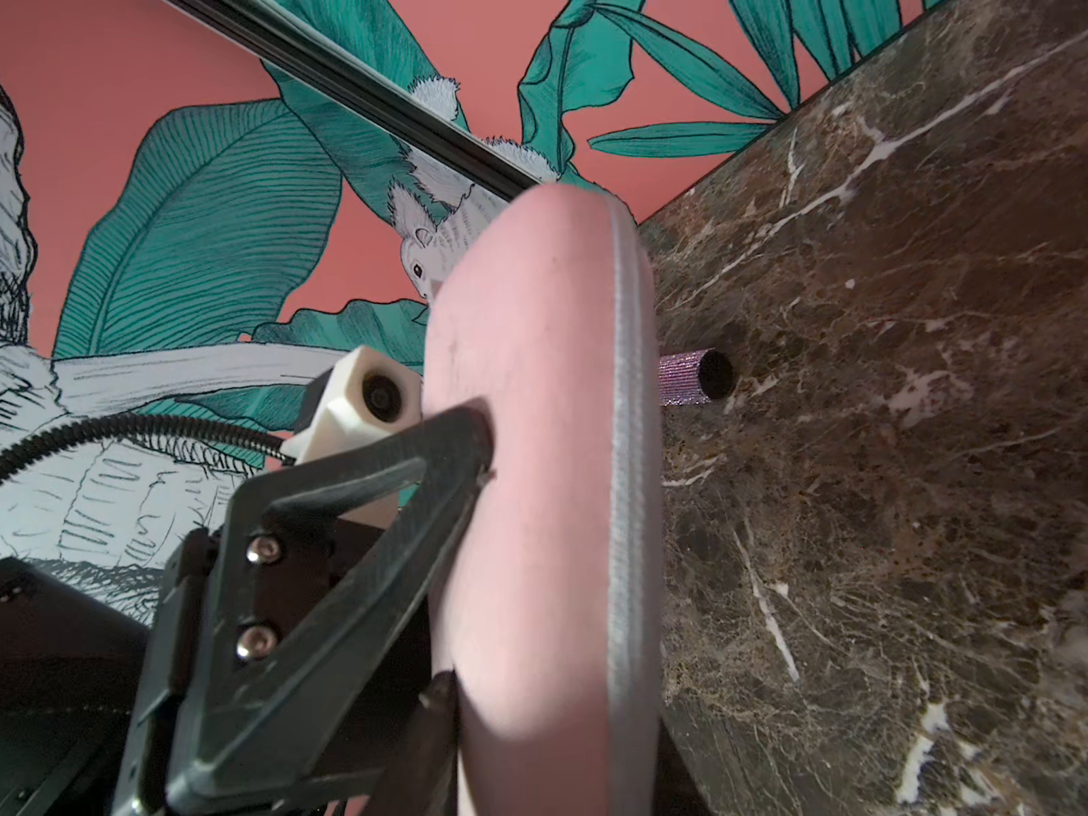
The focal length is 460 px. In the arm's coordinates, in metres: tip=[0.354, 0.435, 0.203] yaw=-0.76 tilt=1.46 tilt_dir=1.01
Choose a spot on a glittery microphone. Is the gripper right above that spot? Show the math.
Glittery microphone: pixel (695, 375)
Spot straight below the gripper: (535, 680)
Gap right in the picture ≈ -0.023 m (measured in the arm's xy plane; from this camera angle, the point appears right of the landing spot)
Gap up in the picture ≈ 0.230 m
Picture right, in the arm's axes = (cos(yaw), sin(yaw)) = (cos(-0.76), sin(-0.76)) = (0.725, -0.689)
Picture up, in the arm's axes = (-sin(yaw), cos(yaw)) = (0.689, 0.725)
Move = gap right * picture right + gap up * picture up = -0.023 * (0.725, -0.689) + 0.230 * (0.689, 0.725) = (0.142, 0.183) m
New position = tip + move = (0.354, 0.435) + (0.142, 0.183) = (0.496, 0.618) m
Length of the move = sqrt(0.142^2 + 0.183^2) = 0.232 m
Lined up (within 0.02 m)? 0.232 >= 0.02, so no
